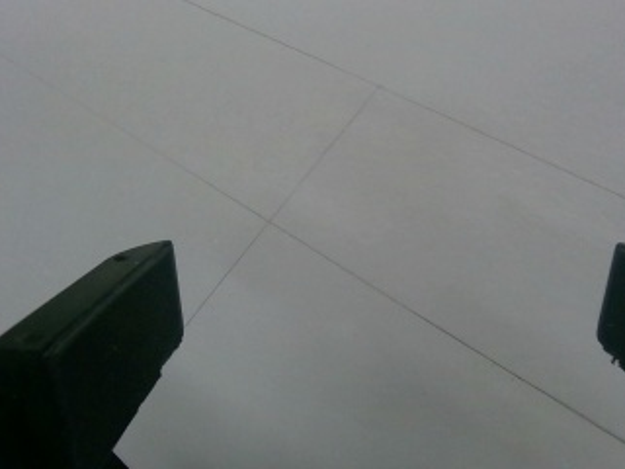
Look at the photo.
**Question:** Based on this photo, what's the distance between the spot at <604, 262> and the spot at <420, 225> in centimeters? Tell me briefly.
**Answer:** Estimated: 7.6 centimeters.

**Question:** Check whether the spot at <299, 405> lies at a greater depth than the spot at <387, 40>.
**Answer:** No

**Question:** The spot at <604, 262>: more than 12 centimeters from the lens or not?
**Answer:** Yes

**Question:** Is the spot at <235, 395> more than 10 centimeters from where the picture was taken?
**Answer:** Yes

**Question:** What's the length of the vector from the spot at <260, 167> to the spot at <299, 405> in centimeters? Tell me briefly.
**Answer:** Close to 11.2 centimeters.

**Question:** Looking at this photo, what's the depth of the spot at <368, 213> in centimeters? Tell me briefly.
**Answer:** Its depth is about 19.2 centimeters.

